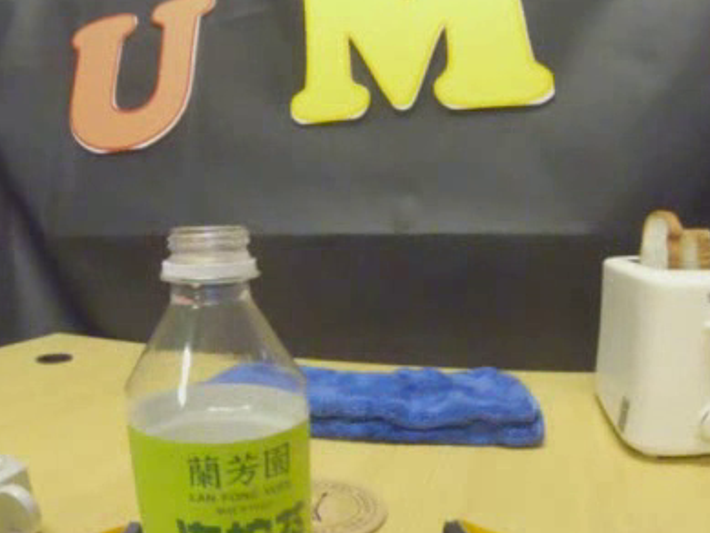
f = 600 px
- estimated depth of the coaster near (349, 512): 37.6 centimetres
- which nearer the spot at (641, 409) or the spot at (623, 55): the spot at (641, 409)
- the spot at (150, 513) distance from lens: 17.2 centimetres
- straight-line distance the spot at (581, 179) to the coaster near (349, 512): 50.3 centimetres
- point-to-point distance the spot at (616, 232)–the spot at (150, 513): 62.3 centimetres
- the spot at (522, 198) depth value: 69.0 centimetres
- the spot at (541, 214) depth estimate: 68.1 centimetres
